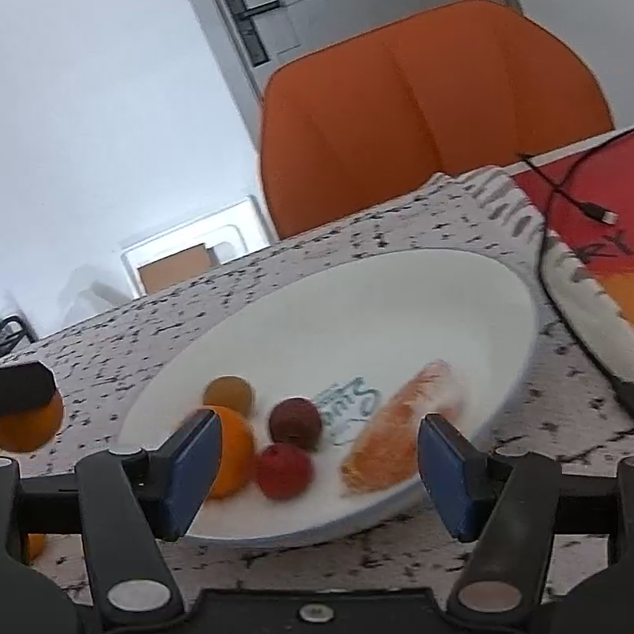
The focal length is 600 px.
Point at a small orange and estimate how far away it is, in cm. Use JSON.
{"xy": [239, 470], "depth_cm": 24.3}
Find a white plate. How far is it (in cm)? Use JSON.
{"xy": [341, 335], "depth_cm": 32.9}
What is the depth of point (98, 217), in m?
1.802
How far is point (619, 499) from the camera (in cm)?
7.7
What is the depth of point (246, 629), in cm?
5.2
